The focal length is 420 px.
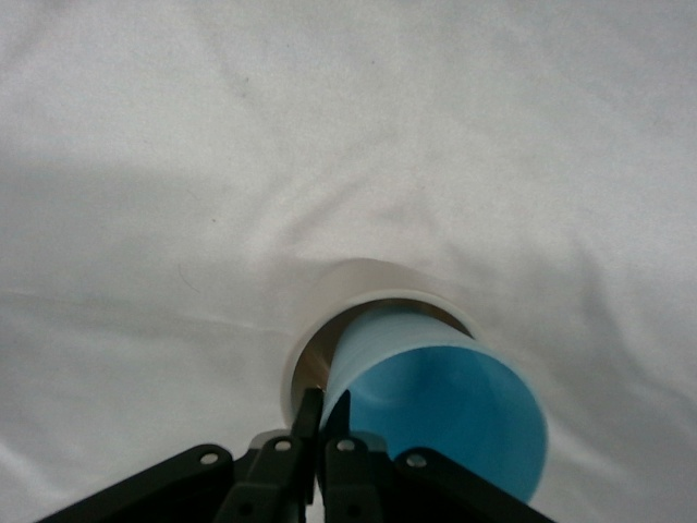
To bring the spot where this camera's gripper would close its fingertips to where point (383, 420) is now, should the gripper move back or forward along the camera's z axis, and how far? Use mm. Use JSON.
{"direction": "forward", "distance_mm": 53}

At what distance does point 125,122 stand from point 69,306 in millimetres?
111

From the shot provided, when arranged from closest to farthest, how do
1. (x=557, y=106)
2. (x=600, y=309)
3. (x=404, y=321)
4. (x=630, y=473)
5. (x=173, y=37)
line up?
(x=404, y=321)
(x=173, y=37)
(x=557, y=106)
(x=600, y=309)
(x=630, y=473)

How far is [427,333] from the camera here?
15.5cm

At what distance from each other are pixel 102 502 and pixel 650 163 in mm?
305

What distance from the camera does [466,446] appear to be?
0.597ft

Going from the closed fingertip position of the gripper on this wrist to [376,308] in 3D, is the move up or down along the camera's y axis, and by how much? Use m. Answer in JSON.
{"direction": "up", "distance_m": 0.038}

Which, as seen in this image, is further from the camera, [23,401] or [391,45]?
[23,401]

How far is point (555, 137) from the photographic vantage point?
0.245 m

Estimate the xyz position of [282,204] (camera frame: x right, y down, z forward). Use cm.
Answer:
(-4.0, -3.5, 24.2)

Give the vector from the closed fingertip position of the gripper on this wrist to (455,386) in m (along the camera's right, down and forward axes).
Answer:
(0.061, -0.004, 0.041)

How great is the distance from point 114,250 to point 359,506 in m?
0.214

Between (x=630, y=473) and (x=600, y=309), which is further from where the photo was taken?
(x=630, y=473)

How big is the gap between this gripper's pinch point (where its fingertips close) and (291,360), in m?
0.066

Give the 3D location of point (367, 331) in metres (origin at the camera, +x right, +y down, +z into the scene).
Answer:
(0.007, 0.029, 0.187)

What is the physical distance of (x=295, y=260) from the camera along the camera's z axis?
0.815 feet

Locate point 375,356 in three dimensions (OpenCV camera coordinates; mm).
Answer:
(8, 30, 139)

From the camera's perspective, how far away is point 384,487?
0.351 ft

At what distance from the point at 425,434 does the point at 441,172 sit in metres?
0.142

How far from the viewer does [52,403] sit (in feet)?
0.837

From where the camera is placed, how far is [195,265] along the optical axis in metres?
0.245

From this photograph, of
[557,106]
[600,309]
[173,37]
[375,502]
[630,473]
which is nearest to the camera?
[375,502]

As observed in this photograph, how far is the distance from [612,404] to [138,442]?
310 mm

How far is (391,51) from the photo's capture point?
230 millimetres

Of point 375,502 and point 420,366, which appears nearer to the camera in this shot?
point 375,502

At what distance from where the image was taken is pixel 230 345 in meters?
0.257

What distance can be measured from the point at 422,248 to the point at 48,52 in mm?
226
